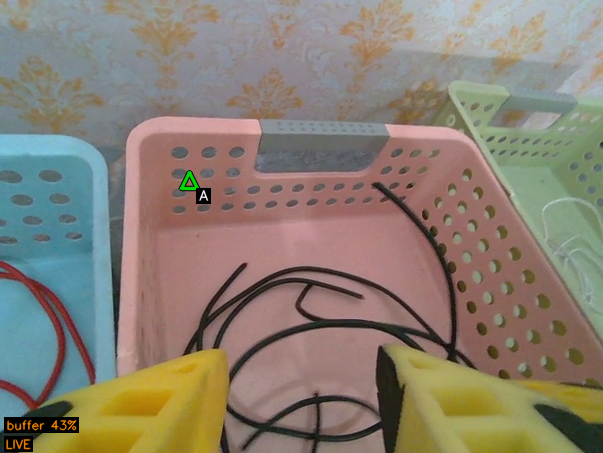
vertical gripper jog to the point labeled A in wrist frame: 0.2 inches up.
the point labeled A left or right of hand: Left.
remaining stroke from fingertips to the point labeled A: 5.0 inches.
